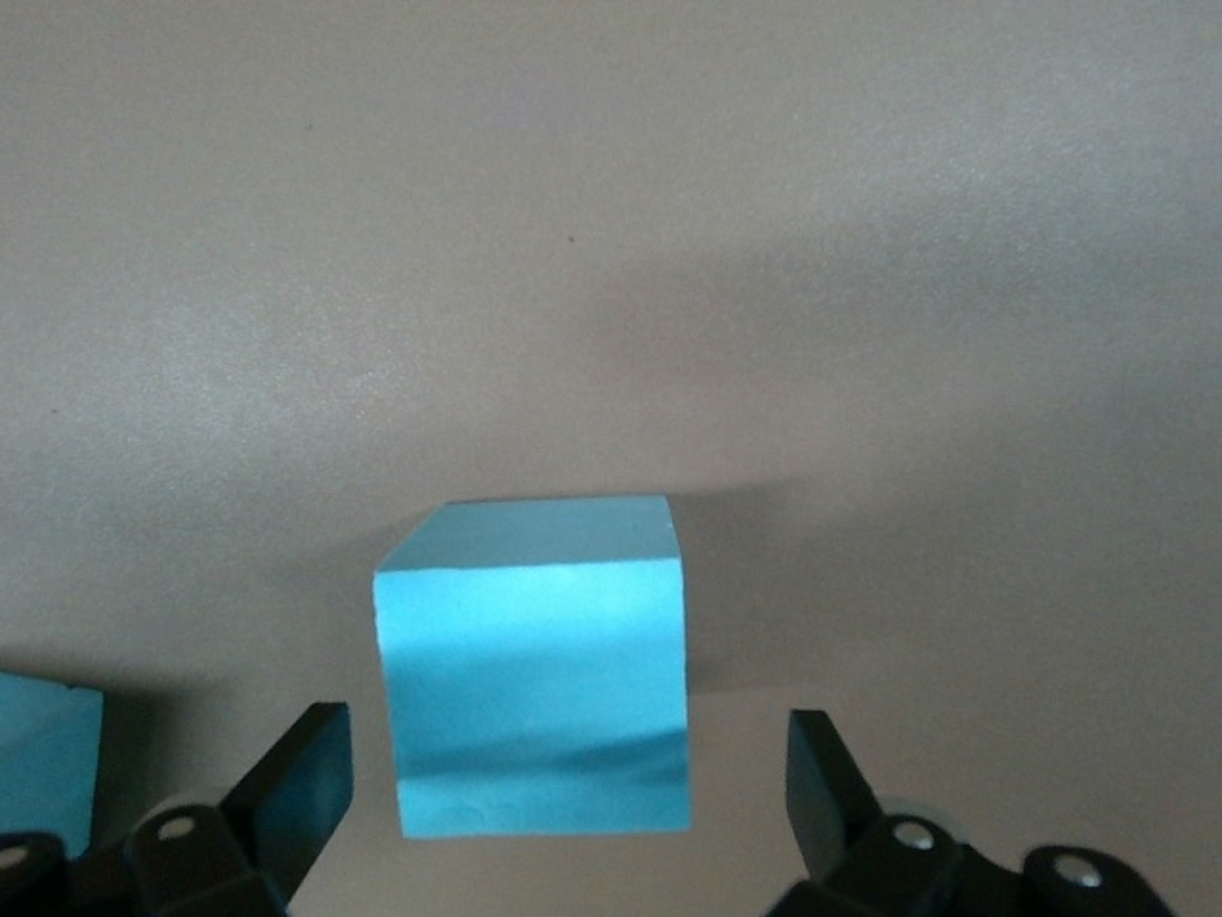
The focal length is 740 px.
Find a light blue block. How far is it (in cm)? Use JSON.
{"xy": [531, 612], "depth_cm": 14.6}
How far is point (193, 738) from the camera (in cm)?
21.5
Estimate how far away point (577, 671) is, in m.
0.15
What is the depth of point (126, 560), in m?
0.21
